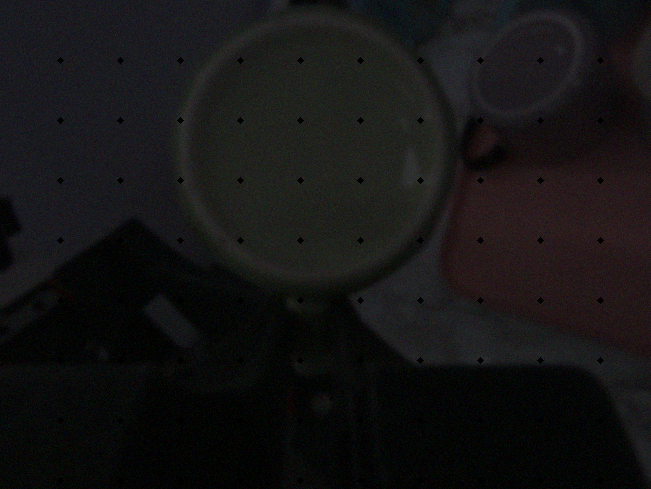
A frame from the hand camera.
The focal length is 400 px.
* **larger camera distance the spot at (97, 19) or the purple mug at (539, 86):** spot at (97, 19)
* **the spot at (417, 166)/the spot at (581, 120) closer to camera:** spot at (417, 166)
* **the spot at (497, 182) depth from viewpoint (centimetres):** 35
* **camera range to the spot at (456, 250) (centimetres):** 37
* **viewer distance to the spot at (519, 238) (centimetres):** 34
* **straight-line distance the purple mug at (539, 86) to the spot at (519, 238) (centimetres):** 13
